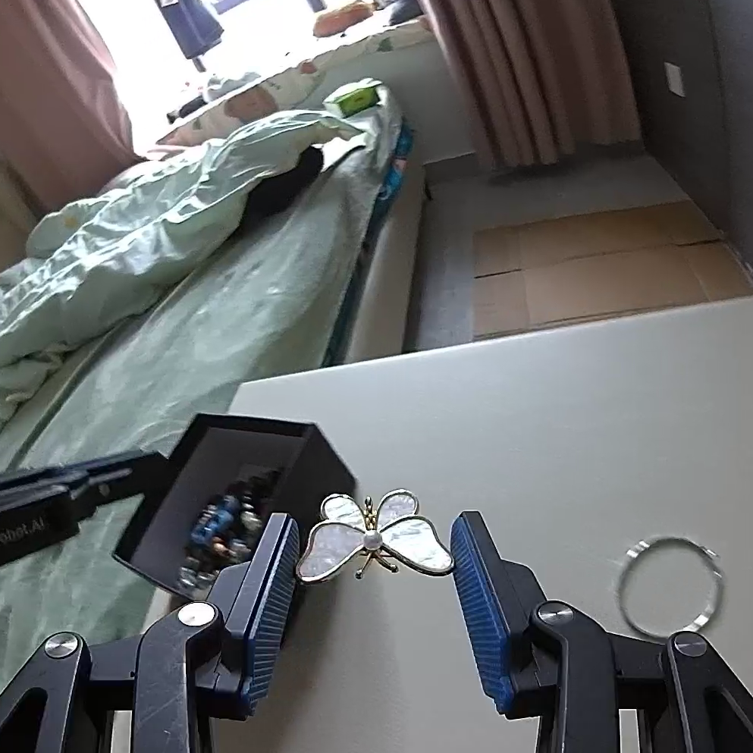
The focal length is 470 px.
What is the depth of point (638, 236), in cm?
97.4
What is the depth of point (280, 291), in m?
0.523
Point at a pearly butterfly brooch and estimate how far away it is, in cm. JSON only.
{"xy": [387, 530], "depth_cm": 11.7}
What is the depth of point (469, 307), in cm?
105.0
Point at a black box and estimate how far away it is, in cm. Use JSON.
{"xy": [219, 452], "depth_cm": 30.6}
